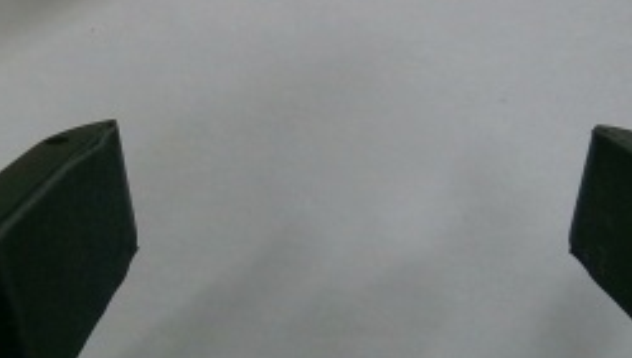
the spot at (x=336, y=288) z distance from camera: 12.6 centimetres
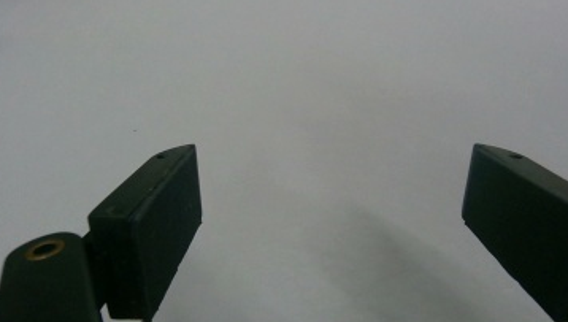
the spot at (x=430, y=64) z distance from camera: 17.5 centimetres
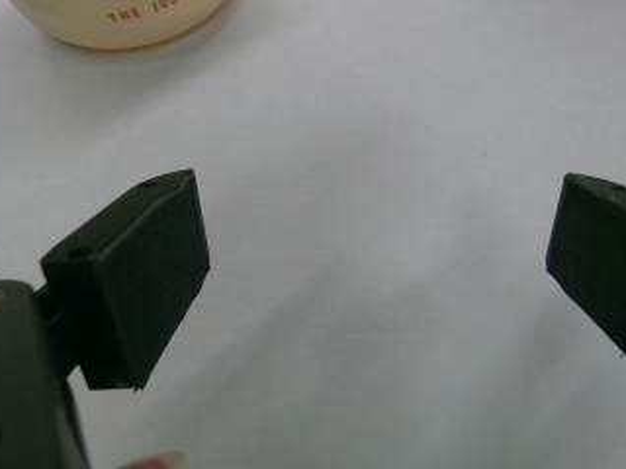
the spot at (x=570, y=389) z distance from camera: 11.1 centimetres
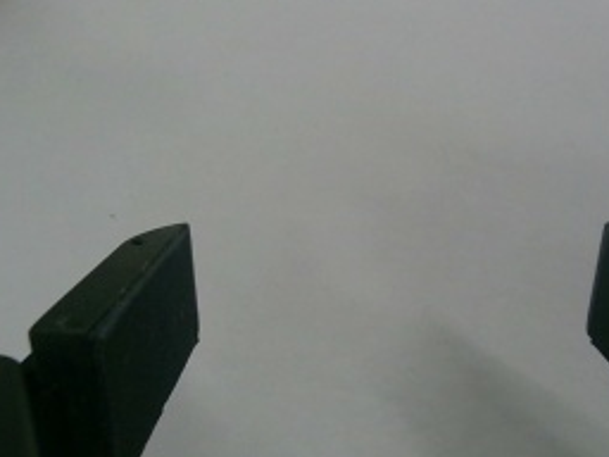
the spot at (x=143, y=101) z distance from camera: 22.7 centimetres
